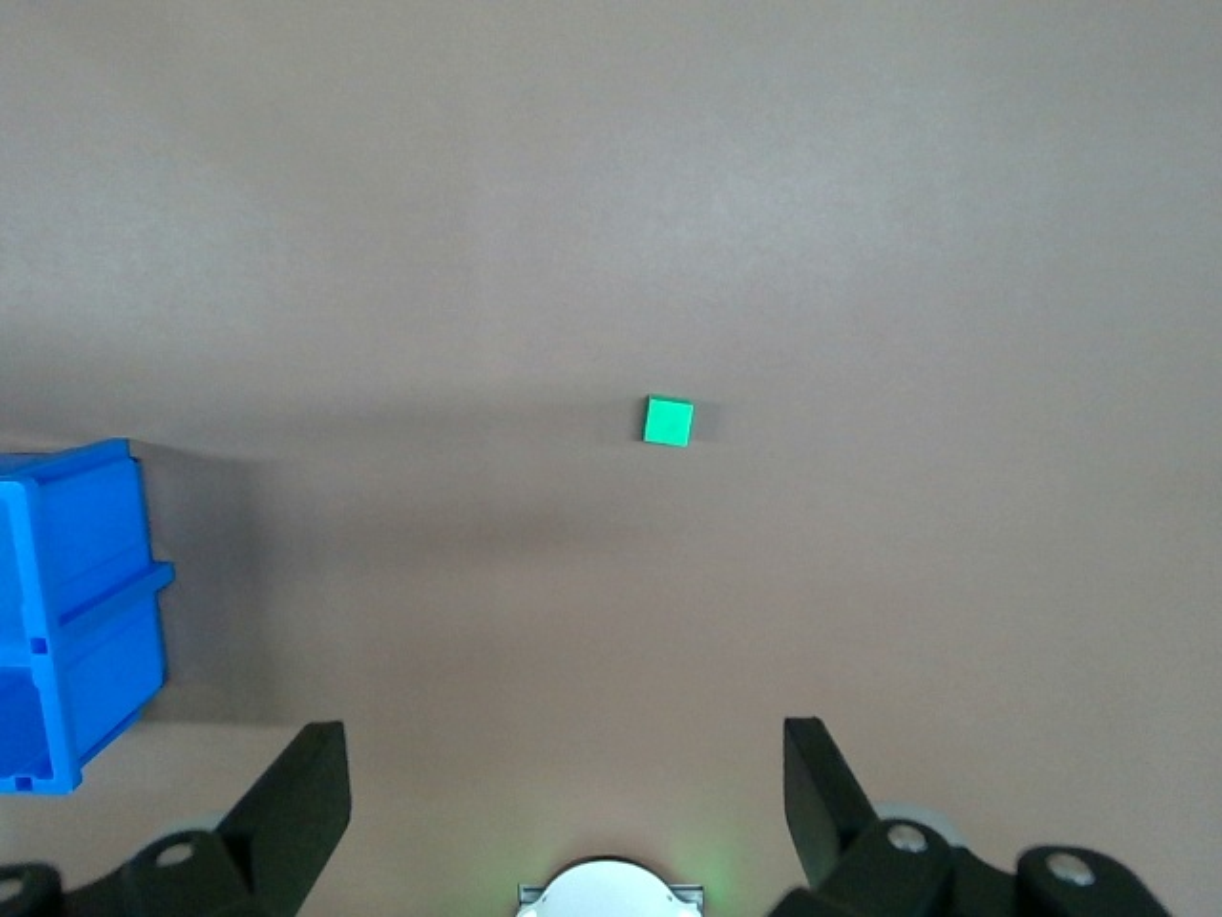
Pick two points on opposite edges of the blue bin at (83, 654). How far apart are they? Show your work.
Actual span ≈ 25.3 cm
Opposite edges: (86, 447), (86, 763)
Span in the image = 763 - 447 = 316 px
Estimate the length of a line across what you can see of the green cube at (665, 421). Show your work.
Actual span ≈ 3.7 cm
Opposite edges: (646, 418), (691, 425)
Span in the image = √((691 - 646)² + (425 - 418)²) = 46 px
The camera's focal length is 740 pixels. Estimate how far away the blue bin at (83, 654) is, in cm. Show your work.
Depth = focal length · actual span / span in the image = 740 · 25.3 / 316 = 59.2 cm
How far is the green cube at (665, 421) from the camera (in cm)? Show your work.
Depth = focal length · actual span / span in the image = 740 · 3.7 / 46 = 59.5 cm
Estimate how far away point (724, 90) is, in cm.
58.0
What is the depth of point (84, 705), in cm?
58.1
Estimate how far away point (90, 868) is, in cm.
76.5
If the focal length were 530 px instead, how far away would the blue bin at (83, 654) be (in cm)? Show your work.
Depth = focal length · actual span / span in the image = 530 · 25.3 / 316 = 42.4 cm
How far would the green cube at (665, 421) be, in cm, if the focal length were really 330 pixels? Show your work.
Depth = focal length · actual span / span in the image = 330 · 3.7 / 46 = 26.5 cm
